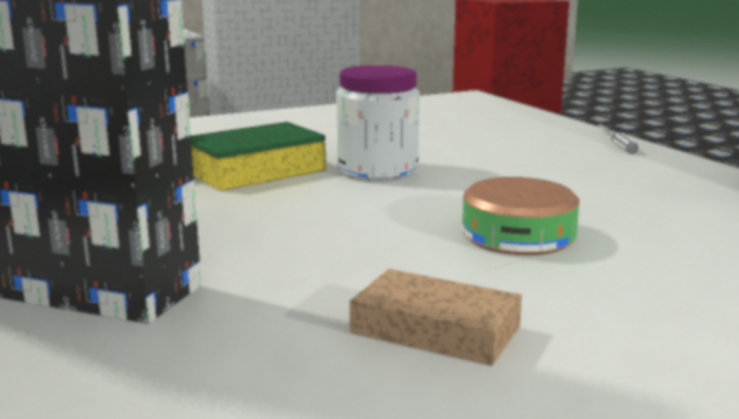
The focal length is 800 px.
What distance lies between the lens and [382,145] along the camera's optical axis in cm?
70.5

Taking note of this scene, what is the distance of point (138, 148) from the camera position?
1.422 feet

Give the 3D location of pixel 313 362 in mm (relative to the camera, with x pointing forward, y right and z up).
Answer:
(420, -29, -80)

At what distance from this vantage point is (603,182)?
720mm

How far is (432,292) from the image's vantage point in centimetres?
45.0

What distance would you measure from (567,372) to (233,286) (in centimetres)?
21.7

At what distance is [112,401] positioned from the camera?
388 mm

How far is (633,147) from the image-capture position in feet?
2.650

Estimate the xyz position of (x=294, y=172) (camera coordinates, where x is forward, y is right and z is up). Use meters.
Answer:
(0.735, -0.068, 0.034)

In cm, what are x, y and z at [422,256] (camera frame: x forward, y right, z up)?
(55.6, 3.7, -3.2)

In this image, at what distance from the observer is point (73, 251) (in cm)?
46.4

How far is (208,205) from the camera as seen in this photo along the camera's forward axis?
0.660 metres

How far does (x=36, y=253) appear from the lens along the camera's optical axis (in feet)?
1.556
